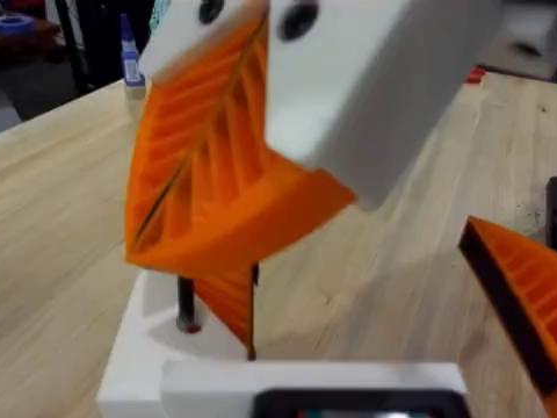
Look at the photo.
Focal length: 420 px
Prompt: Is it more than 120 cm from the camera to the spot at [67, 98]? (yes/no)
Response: Yes

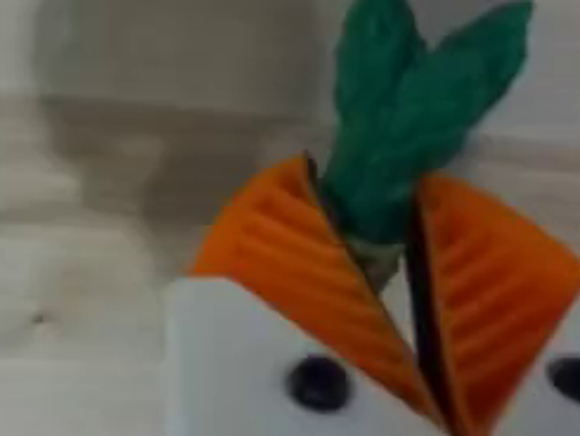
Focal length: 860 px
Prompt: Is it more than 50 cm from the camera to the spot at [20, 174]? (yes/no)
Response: No

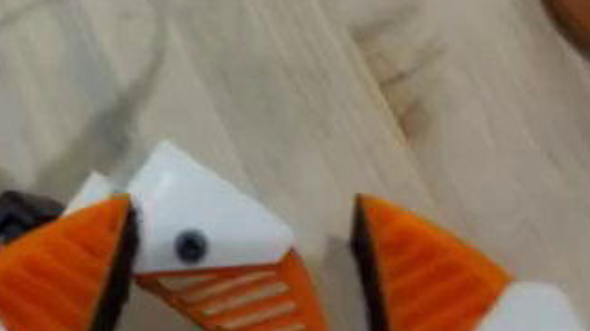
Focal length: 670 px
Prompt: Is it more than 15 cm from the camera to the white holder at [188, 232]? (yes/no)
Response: Yes

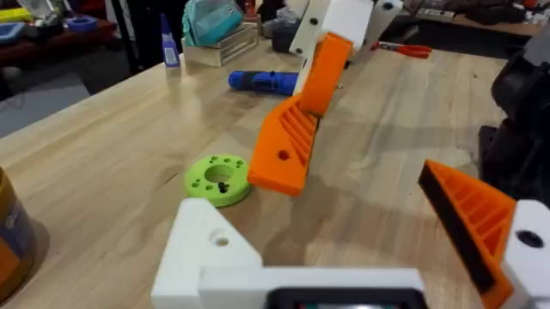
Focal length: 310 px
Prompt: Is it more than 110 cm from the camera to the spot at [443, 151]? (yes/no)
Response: No

